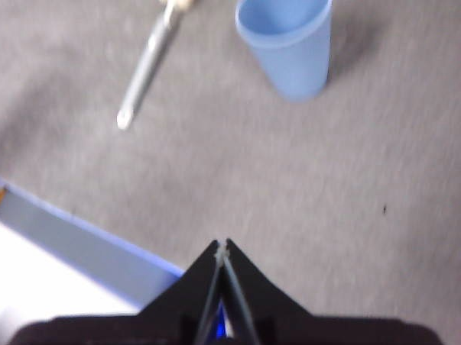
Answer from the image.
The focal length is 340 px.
Q1. Gripper needs to go left or right to reach the cup @ (291,37)?
A1. right

Q2. How far into the scene is the cup @ (291,37), counting from the camera?
A2. 27.6 cm

